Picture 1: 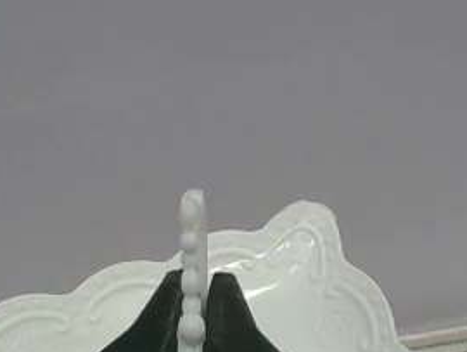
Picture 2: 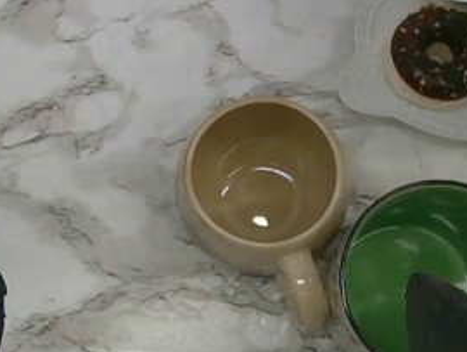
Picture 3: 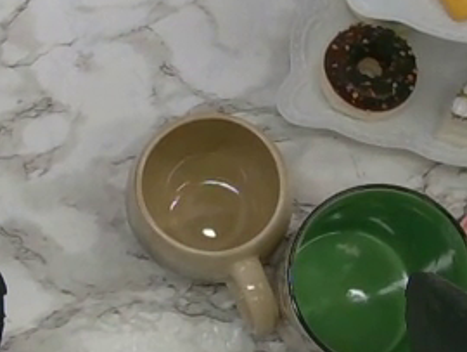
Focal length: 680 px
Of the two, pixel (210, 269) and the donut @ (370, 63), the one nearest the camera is pixel (210, 269).
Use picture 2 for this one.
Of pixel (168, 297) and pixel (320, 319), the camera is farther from pixel (168, 297).
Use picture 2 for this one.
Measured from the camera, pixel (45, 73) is forty-eight centimetres away.
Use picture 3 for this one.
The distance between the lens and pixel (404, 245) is forty-two centimetres.
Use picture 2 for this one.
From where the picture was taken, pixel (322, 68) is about forty-seven centimetres away.
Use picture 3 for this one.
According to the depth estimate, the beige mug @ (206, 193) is forty-six centimetres from the camera.
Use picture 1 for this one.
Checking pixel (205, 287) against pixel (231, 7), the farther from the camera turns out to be pixel (231, 7).
